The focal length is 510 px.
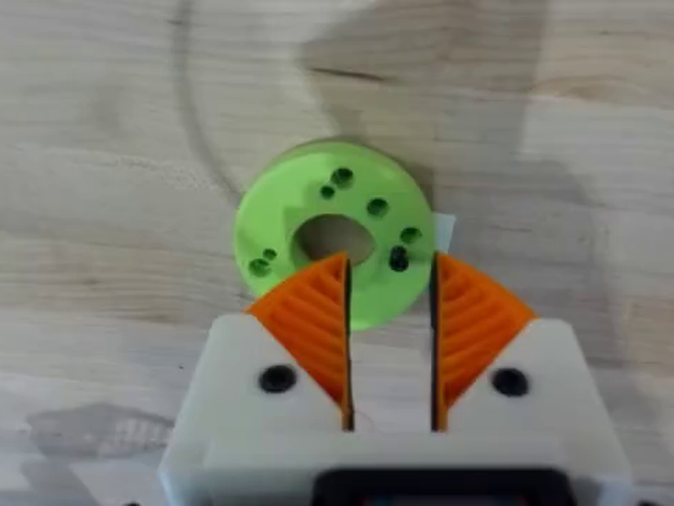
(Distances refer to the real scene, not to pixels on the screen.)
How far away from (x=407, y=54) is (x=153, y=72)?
0.104 metres

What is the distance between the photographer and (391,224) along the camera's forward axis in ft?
0.706

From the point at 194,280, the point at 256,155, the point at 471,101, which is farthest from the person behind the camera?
the point at 194,280

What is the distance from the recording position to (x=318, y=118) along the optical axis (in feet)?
0.715

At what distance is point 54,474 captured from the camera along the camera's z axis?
0.348m

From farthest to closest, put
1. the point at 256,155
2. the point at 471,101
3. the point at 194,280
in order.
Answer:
the point at 194,280 → the point at 256,155 → the point at 471,101

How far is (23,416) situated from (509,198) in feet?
1.001

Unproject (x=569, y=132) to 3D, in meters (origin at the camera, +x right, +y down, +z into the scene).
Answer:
(0.098, -0.051, 0.209)

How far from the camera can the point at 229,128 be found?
22.4 cm

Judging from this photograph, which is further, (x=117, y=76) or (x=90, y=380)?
(x=90, y=380)

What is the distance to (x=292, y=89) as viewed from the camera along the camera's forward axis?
213mm

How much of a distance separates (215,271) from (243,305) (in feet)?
0.076

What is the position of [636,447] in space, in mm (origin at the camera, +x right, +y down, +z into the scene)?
(177, 115, 291)

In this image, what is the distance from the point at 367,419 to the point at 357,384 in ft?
0.090

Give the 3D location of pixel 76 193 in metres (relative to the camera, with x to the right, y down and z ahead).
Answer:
(-0.119, -0.028, 0.247)

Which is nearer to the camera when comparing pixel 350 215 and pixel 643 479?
pixel 350 215

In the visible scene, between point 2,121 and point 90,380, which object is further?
point 90,380

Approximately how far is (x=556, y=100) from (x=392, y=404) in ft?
0.599

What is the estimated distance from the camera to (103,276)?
267mm

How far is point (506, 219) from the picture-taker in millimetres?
231

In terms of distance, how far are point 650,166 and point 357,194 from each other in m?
0.128

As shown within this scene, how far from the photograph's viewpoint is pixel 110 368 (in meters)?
0.298

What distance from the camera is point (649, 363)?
26.1 centimetres
